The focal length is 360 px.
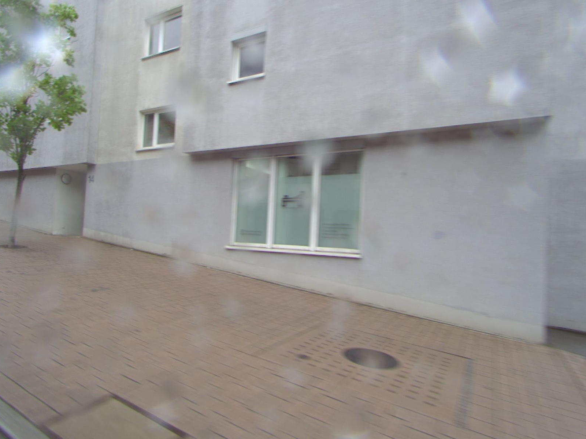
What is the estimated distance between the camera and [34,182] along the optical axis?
13.5 meters

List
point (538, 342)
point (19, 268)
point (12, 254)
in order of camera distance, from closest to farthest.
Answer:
point (538, 342) < point (19, 268) < point (12, 254)

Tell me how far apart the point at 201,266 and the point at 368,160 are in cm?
481

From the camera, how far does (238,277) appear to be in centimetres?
839

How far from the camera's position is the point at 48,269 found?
6.80 meters

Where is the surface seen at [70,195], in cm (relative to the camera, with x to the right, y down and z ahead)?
(-837, -88, 1328)

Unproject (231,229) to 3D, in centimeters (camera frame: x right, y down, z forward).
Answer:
(-154, 26, 902)

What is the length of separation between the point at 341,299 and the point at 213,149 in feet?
15.4

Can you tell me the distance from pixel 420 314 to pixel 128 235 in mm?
8431

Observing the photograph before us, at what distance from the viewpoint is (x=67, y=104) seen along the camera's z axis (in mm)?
9541

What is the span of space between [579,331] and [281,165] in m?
7.47

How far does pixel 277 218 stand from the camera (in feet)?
27.9

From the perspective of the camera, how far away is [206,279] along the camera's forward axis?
765cm

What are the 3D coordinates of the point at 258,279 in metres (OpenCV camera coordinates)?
(-0.79, 1.33, 8.26)

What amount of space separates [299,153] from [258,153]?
1.03 m

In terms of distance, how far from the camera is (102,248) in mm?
9908

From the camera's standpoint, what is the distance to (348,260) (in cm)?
742

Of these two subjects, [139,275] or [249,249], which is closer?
[139,275]

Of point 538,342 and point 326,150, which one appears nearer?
point 538,342

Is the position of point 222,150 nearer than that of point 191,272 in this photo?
No

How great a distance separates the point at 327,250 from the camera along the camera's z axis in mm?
7822

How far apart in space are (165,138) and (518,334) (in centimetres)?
1094

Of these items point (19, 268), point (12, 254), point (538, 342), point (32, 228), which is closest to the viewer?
point (538, 342)
